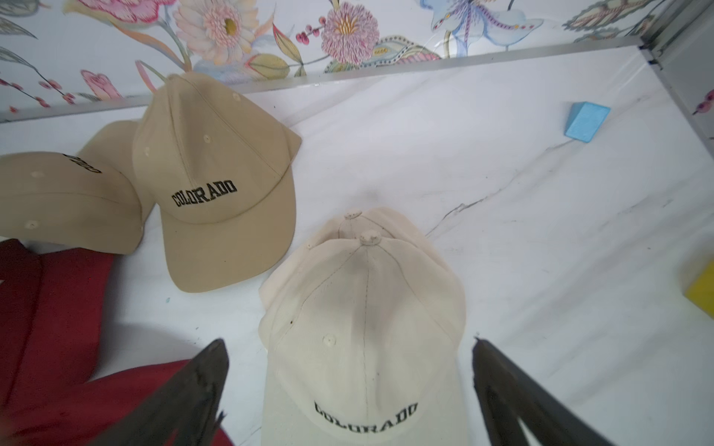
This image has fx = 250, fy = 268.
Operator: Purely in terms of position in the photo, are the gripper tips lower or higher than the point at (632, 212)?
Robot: lower
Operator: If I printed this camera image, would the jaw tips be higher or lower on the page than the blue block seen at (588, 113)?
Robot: lower
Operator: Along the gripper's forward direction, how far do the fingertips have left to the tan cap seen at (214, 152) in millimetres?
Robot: about 205 mm
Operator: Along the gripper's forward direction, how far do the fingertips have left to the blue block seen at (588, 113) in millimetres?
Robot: about 262 mm
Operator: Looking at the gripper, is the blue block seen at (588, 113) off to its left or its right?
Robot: right
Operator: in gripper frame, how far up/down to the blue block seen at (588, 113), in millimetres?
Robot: up 54 mm
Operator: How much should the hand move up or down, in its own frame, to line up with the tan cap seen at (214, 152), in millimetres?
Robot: up 23 mm
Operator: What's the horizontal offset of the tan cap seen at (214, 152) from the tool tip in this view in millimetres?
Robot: left 147 mm
